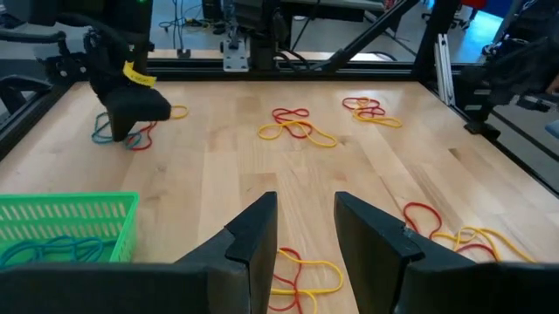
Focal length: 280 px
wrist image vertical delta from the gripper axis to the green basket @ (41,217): down 8.3 centimetres
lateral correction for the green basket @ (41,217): left
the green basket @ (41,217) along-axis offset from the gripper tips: 12.7 centimetres
